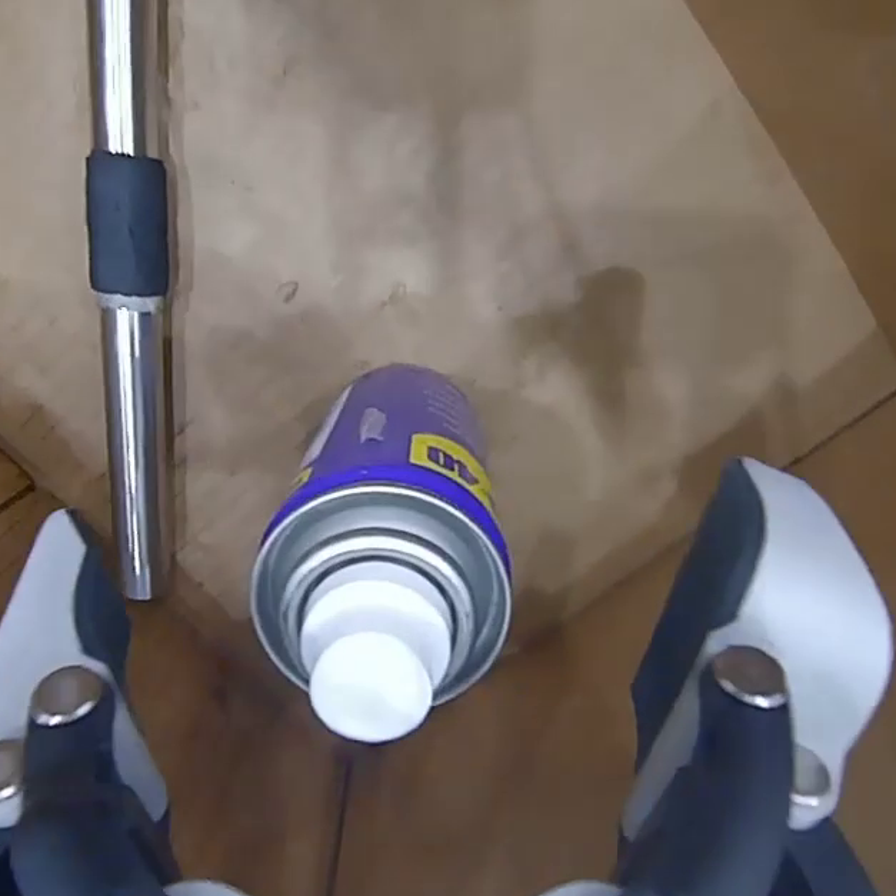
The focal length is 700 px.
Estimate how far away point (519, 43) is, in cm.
16.4
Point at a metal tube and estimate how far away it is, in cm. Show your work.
Location: (125, 129)
Edges: (91, 150), (166, 150)
Apparent size = 166 - 91 = 75 px
True size ≈ 1.7 cm
Depth = focal length × true size / apparent size = 700 × 1.7 / 75 = 15.9 cm
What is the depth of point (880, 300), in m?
0.175
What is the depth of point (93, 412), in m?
0.204
